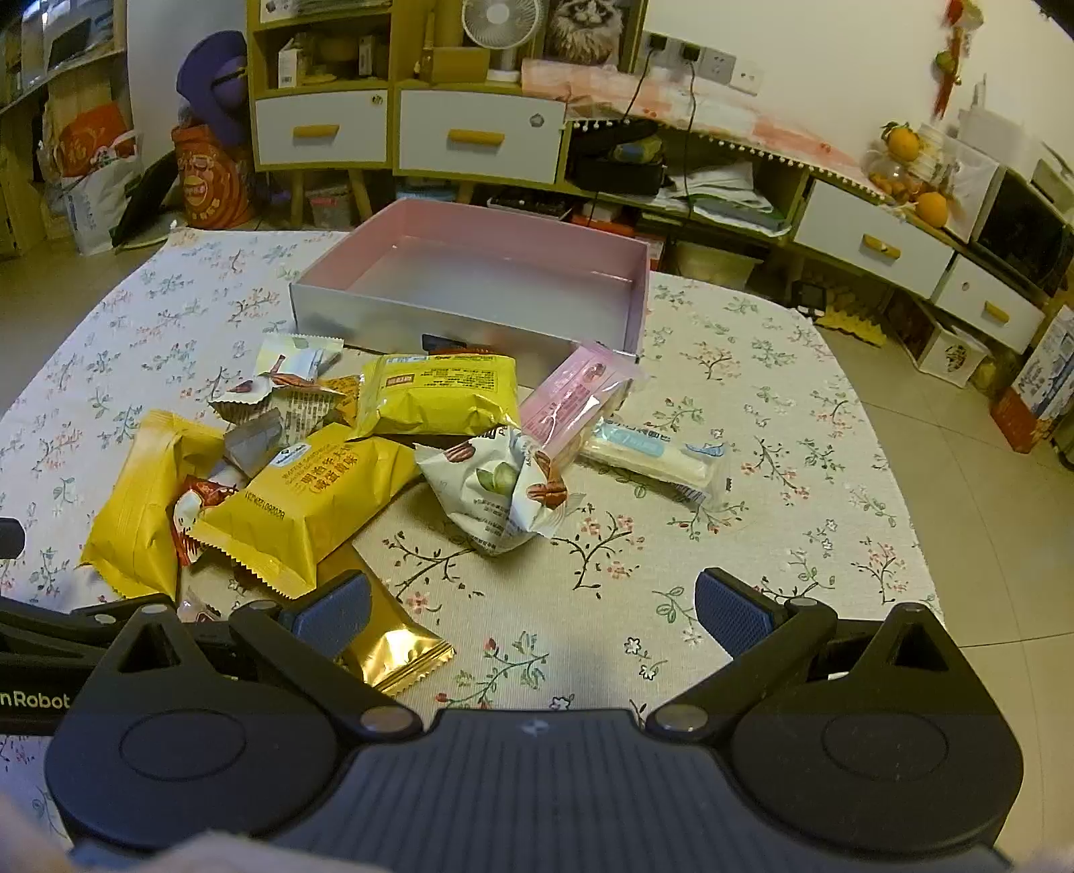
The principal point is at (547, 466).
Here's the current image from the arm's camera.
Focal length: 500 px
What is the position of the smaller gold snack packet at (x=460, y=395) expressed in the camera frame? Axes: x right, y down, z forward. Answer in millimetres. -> (-34, -29, 237)
